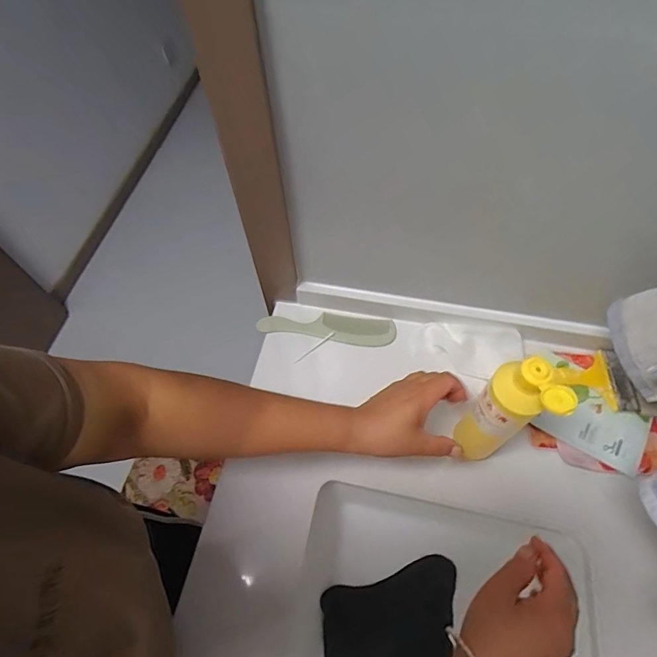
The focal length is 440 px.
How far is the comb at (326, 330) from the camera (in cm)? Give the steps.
Edges: (261, 319), (396, 335)
True size ~ 20.7 cm
Size in pixels = sqrt((396 - 261)**2 + (335 - 319)**2) = 136 px
Depth = focal length * true size / size in pixels = 440 * 20.7 / 136 = 67.0 cm
